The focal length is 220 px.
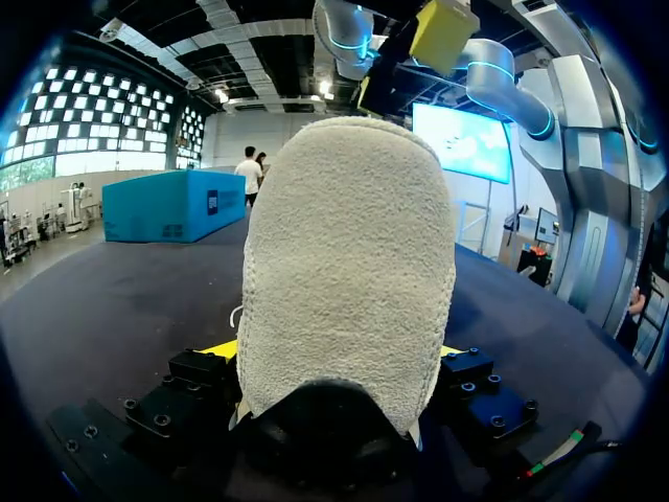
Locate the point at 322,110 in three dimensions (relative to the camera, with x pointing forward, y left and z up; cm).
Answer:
(597.2, 31.8, 466.9)

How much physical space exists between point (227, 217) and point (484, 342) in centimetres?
58.9

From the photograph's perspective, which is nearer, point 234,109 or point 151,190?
point 151,190

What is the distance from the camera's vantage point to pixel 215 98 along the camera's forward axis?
4.69 meters

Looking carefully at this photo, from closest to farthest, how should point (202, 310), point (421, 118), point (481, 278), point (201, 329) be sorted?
point (201, 329)
point (202, 310)
point (481, 278)
point (421, 118)

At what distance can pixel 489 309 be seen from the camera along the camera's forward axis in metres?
0.21

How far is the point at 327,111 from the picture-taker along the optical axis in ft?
19.90

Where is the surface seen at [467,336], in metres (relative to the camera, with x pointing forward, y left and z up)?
(0.161, -0.120, -0.071)

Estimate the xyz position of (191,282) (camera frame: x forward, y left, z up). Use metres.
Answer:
(0.215, 0.161, -0.030)

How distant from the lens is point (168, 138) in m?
4.21

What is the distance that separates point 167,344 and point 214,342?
0.128ft

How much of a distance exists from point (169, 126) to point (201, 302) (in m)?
6.89

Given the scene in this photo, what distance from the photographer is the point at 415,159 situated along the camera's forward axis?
0.185 ft

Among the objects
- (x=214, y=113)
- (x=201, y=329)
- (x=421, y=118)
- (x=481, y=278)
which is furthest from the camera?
(x=214, y=113)

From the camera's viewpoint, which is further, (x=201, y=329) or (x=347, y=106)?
(x=347, y=106)

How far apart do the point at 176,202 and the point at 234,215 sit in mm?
262

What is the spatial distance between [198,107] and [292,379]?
7.69 meters

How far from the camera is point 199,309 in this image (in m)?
0.17

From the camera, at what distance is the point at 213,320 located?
0.16 metres

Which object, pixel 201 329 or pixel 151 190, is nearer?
pixel 201 329

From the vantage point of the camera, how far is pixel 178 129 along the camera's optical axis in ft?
13.92

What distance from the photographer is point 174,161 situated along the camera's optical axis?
4.58 metres

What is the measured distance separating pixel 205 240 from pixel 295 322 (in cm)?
41.6
